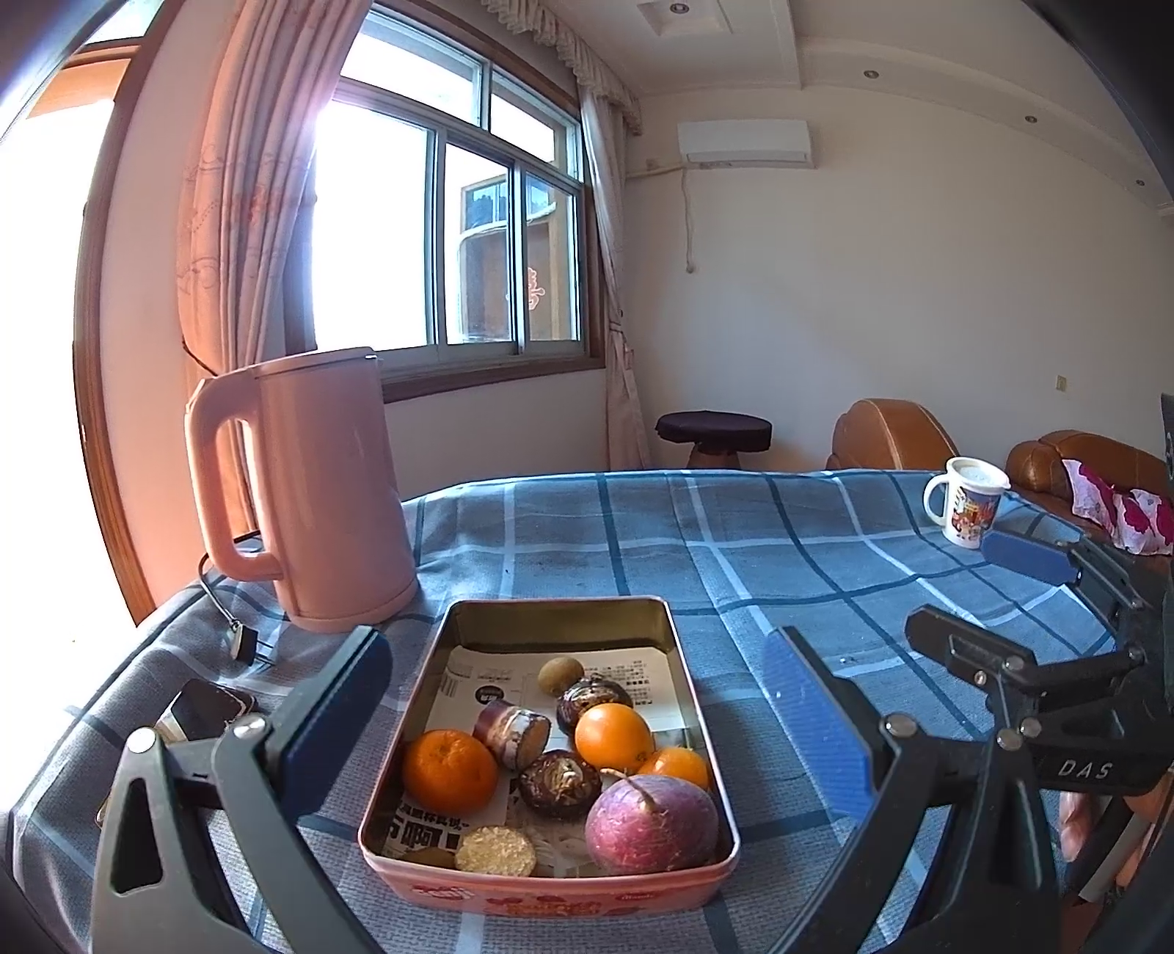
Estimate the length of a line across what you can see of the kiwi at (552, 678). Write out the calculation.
Actual size ≈ 3.0 cm
Edge pixels: (540, 689), (577, 659)
Size in the image = √((577 - 540)² + (689 - 659)²) = 48 px
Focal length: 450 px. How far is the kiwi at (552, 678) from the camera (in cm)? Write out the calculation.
Distance from the camera = focal length · actual size / size in the image = 450 · 3.0 / 48 = 28.1 cm
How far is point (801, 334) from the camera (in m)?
2.162
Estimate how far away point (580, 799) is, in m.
0.179
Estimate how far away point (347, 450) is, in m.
0.321
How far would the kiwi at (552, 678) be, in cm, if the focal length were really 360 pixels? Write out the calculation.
Distance from the camera = focal length · actual size / size in the image = 360 · 3.0 / 48 = 22.5 cm
